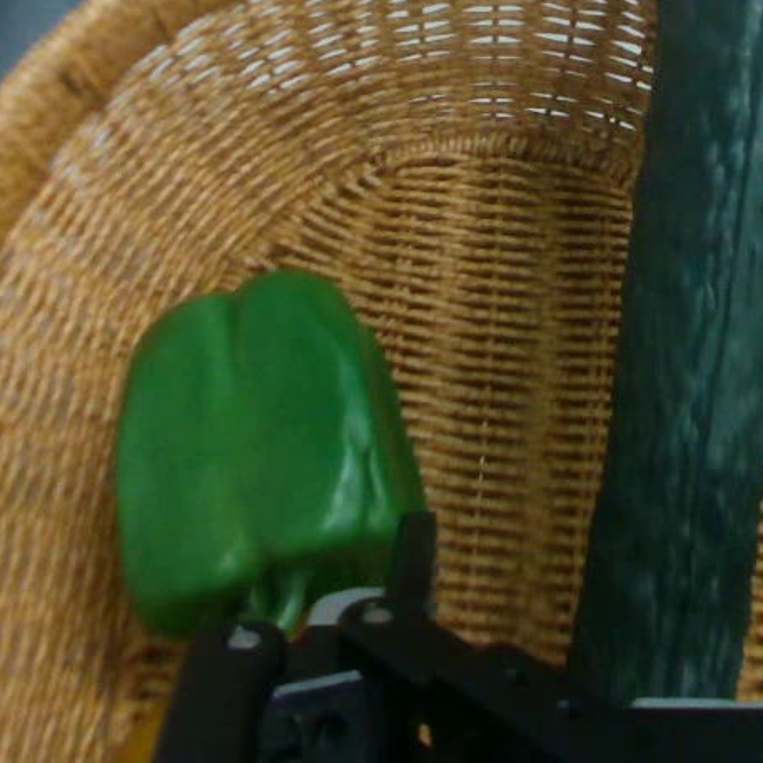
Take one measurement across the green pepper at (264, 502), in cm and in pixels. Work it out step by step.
Real span ≈ 8.3 cm
Edge pixels: (209, 296), (296, 618)
Apparent span = √((296 - 209)² + (618 - 296)²) = 334 px
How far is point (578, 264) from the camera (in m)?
0.307
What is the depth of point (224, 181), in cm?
31.6
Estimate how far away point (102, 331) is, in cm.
29.7
